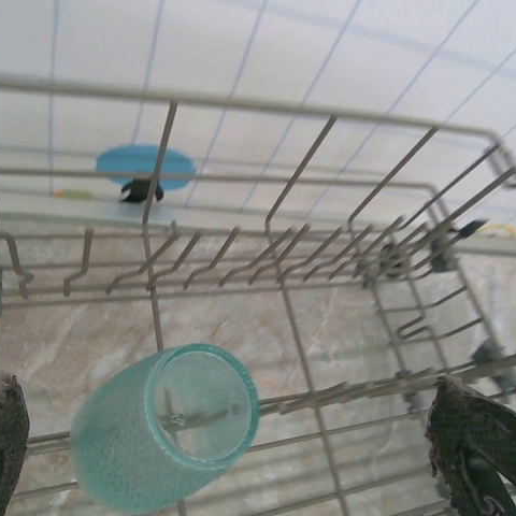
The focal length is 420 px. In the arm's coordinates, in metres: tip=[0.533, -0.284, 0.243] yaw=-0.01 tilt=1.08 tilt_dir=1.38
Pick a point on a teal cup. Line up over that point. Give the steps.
Teal cup: pixel (147, 448)
Spot straight below the gripper: (159, 457)
Gap right in the image: about -0.005 m
Gap up in the image: about 0.003 m
Image right, in the arm's axes = (cos(yaw), sin(yaw)) = (cos(-0.01), sin(-0.01)) = (1.000, -0.010)
Image up, in the arm's axes = (-sin(yaw), cos(yaw)) = (0.010, 1.000)
Move = gap right * image right + gap up * image up = -0.005 * (1.000, -0.010) + 0.003 * (0.010, 1.000) = (-0.005, 0.003) m
New position = tip + move = (0.533, -0.284) + (-0.005, 0.003) = (0.528, -0.281) m
Length of the move = sqrt((-0.005)^2 + 0.003^2) = 0.006 m
Lined up already (within 0.02 m)? 0.006 < 0.02, so yes
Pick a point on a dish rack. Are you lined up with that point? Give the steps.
Dish rack: pixel (186, 262)
Spot straight below the gripper: (159, 457)
Gap right in the image: about 0.035 m
Gap up in the image: about 0.181 m
Image right, in the arm's axes = (cos(yaw), sin(yaw)) = (cos(-0.01), sin(-0.01)) = (1.000, -0.010)
Image up, in the arm's axes = (-sin(yaw), cos(yaw)) = (0.010, 1.000)
Move = gap right * image right + gap up * image up = 0.035 * (1.000, -0.010) + 0.181 * (0.010, 1.000) = (0.037, 0.181) m
New position = tip + move = (0.533, -0.284) + (0.037, 0.181) = (0.570, -0.103) m
Length of the move = sqrt(0.037^2 + 0.181^2) = 0.185 m
Lined up (within 0.02 m)? 0.185 >= 0.02, so no
